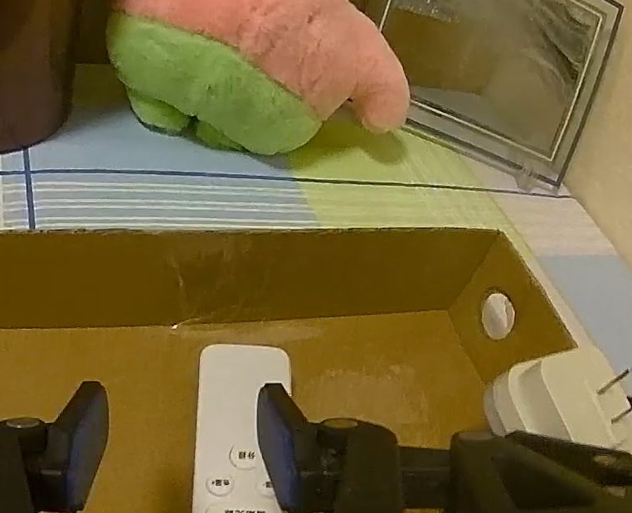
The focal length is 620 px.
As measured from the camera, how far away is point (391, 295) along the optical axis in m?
0.331

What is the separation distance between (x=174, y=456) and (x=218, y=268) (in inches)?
3.27

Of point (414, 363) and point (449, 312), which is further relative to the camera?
point (449, 312)

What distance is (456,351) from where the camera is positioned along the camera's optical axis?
1.127ft

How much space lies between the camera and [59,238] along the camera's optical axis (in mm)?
225

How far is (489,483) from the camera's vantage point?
3.40 inches

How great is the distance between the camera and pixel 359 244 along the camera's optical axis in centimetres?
29.2

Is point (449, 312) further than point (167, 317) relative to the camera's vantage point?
Yes

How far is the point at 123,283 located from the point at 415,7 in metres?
0.336

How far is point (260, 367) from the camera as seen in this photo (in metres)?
0.260

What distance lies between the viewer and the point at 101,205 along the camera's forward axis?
331mm

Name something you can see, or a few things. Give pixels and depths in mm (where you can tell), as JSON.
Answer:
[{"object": "open brown cardboard box", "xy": [137, 278], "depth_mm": 255}, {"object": "slim white remote control", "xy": [242, 449]}]

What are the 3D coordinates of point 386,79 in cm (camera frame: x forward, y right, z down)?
(40.3, 5.0, -11.7)

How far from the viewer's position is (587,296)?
43.6 cm

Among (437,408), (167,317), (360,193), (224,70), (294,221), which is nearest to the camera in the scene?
(167,317)

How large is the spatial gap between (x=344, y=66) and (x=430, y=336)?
0.170 meters

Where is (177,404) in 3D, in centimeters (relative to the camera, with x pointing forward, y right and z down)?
(25.8, -5.8, 6.4)

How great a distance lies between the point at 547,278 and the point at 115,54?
1.089 feet
